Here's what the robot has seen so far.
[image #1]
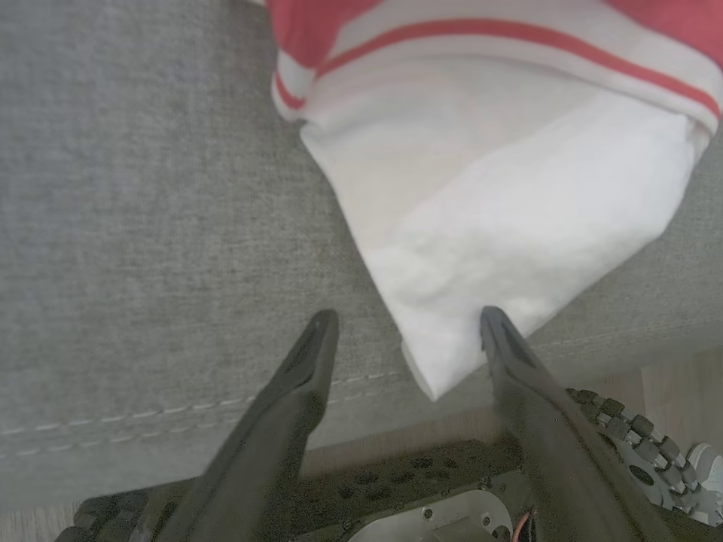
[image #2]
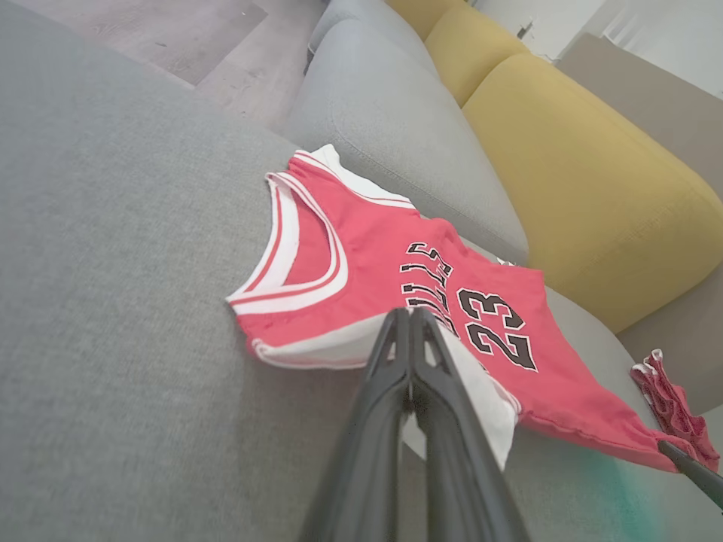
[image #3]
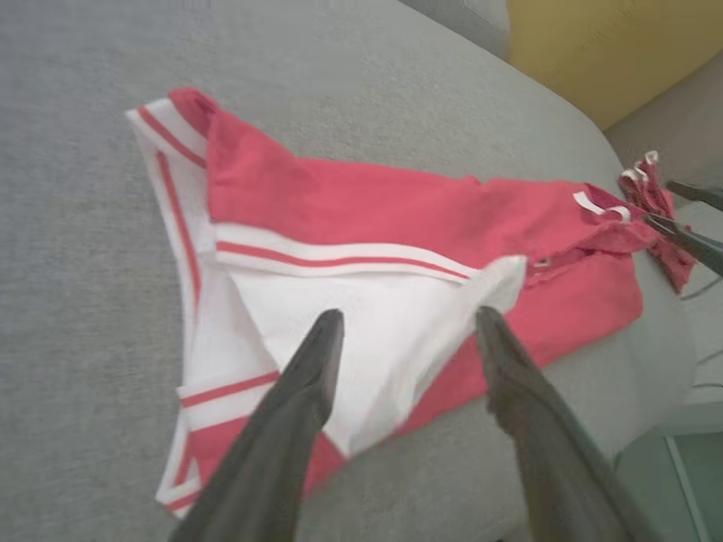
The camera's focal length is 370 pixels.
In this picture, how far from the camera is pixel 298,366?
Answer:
I'd say 8.4cm.
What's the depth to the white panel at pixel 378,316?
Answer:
Maybe 18.0cm.
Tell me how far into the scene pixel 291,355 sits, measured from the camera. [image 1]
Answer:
Around 8.8cm.
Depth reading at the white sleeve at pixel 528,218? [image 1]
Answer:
Estimated at 9.3cm.
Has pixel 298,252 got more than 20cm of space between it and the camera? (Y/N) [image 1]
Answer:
N.
